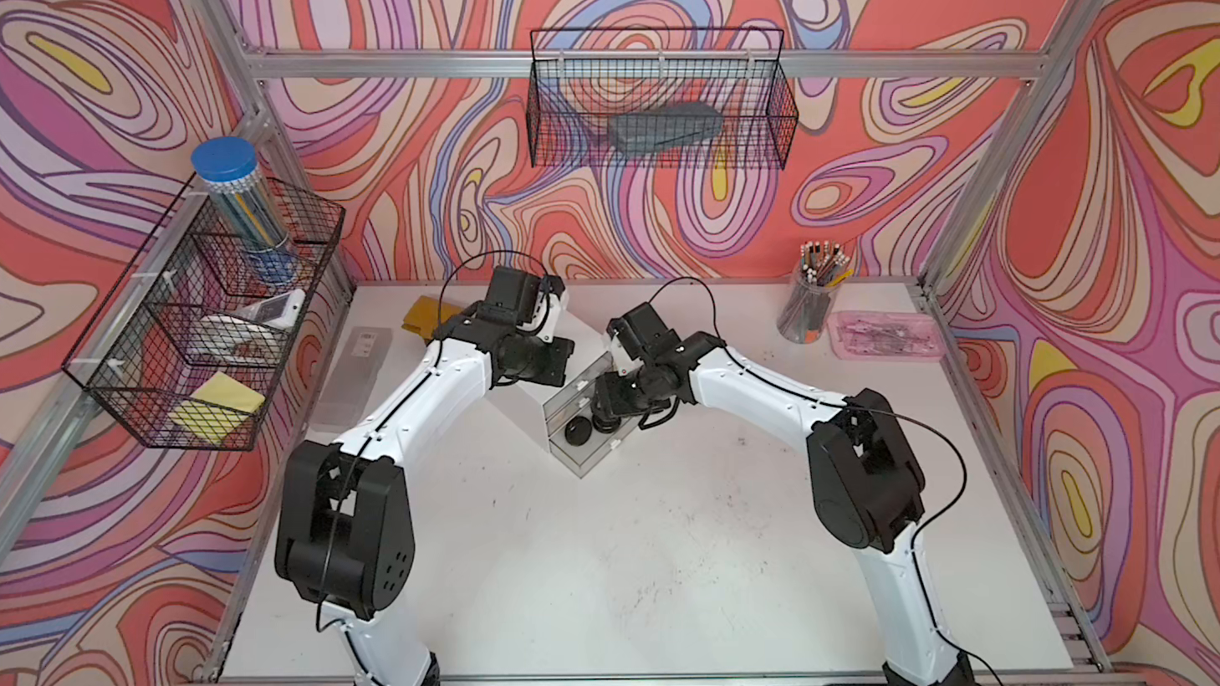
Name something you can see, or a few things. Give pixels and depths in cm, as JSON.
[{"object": "white item in left basket", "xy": [282, 311], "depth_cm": 74.1}, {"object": "dark object in back basket", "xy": [683, 120], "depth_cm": 89.2}, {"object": "yellow sticky notes", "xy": [220, 406], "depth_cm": 63.9}, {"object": "pink transparent pencil case", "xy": [855, 335], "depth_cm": 113.3}, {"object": "clear plastic box", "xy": [367, 347], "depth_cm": 109.0}, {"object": "blue lid pencil jar", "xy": [230, 168], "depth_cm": 71.1}]
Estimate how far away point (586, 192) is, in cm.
111.3
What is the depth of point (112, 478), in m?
0.690
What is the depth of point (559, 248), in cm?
119.7
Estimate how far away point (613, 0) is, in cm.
86.8
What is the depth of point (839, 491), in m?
0.553
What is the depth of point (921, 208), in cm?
115.0
